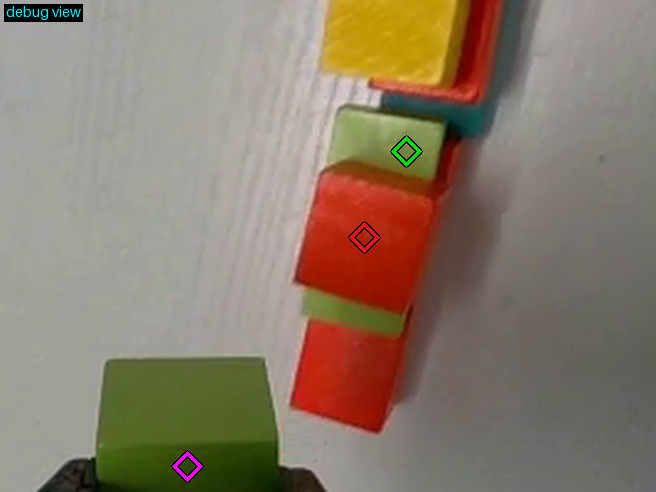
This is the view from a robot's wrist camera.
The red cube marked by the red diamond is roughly 0.025 metres across.
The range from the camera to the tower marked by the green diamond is 0.215 metres.
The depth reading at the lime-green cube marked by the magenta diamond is 0.134 metres.
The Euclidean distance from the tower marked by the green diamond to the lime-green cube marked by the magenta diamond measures 0.112 metres.
